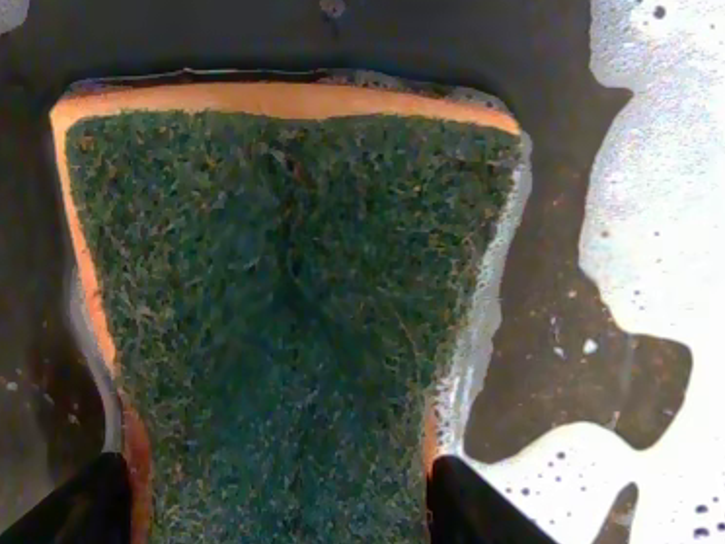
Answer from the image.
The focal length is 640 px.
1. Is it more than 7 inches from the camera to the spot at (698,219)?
No
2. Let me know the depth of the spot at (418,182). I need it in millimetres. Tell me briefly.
The range from the camera to the spot at (418,182) is 74 millimetres.
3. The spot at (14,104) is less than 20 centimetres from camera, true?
Yes
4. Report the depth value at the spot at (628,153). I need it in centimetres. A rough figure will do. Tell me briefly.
The spot at (628,153) sits 10 centimetres from the camera.
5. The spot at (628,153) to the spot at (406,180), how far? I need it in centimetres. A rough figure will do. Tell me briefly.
Between the spot at (628,153) and the spot at (406,180), the distance is 5 centimetres.
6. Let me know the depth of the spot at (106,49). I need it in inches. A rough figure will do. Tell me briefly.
The range from the camera to the spot at (106,49) is 3 inches.
